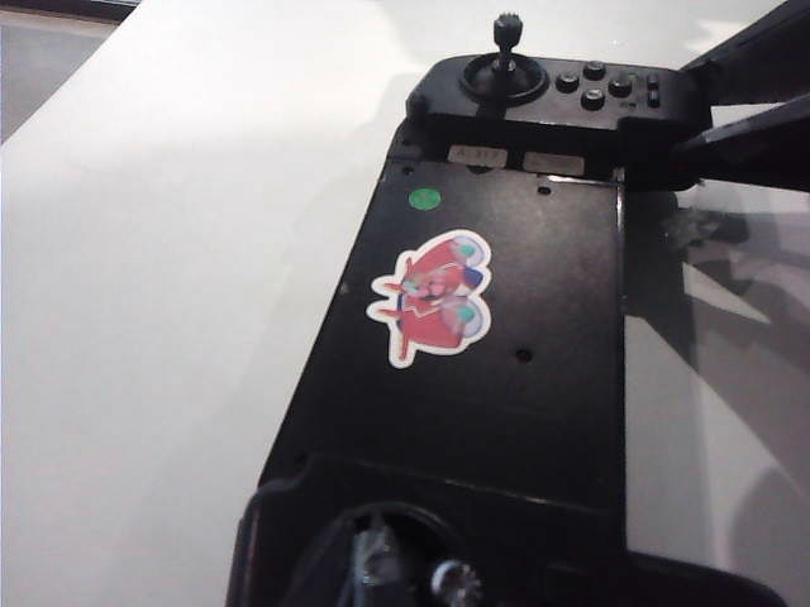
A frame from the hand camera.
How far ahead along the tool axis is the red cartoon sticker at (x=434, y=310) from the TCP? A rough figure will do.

8 cm

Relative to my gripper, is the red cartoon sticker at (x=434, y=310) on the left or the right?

right

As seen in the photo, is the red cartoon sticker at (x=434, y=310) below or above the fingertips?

above

